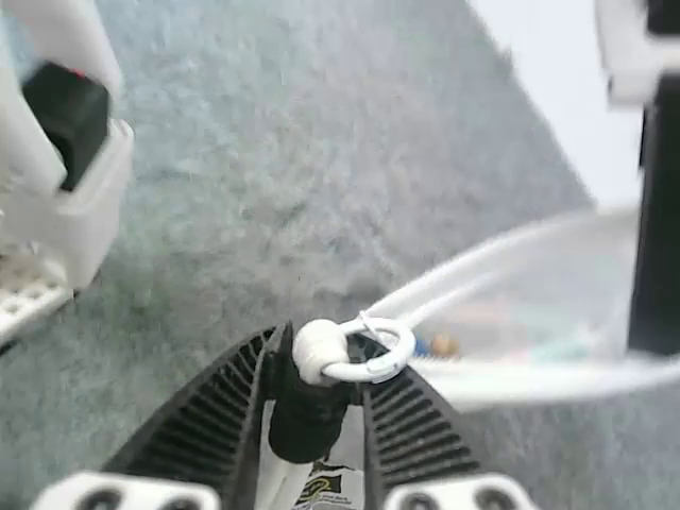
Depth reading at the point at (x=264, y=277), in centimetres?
31.2 centimeters.
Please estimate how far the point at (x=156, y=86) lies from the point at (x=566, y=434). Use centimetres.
39.0 centimeters.
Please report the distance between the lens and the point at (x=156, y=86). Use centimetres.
35.5 centimeters.
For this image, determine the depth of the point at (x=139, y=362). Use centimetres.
25.6 centimeters.
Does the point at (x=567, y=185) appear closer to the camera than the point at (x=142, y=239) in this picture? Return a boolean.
False
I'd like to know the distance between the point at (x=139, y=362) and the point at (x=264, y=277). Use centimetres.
9.0 centimeters.
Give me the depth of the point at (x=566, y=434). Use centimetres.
34.4 centimeters.
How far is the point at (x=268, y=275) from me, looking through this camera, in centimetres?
31.4 centimeters.
